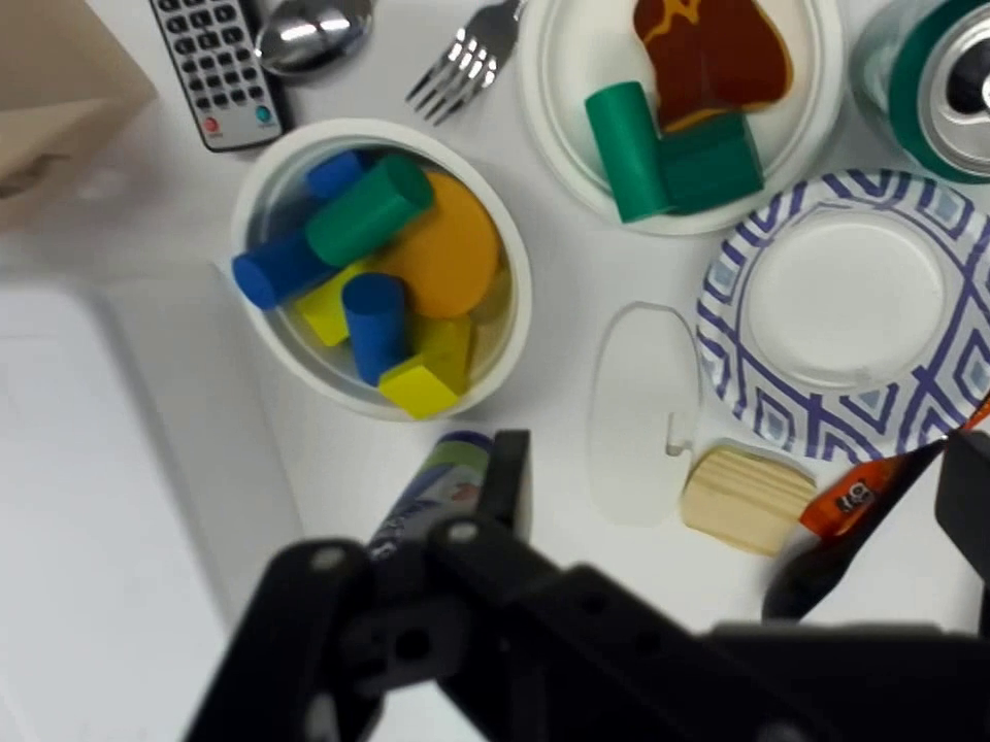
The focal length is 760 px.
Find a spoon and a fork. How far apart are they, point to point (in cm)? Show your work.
Spoon: at (318, 29), depth ≈ 35.6 cm
Fork: at (464, 70), depth ≈ 37.1 cm
Gap across the image ≈ 6.8 cm
Depth gap = 37.1 - 35.6 = 1.5 cm
Straight-line distance = √(gap across the image² + depth gap²) = √(6.8² + 1.5²) = 7.0 cm
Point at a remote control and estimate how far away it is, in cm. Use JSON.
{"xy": [253, 120], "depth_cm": 38.2}
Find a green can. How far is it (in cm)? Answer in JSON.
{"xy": [978, 73], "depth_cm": 23.7}
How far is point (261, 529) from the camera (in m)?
0.458
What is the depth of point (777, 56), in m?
0.325
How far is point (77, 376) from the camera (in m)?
0.357
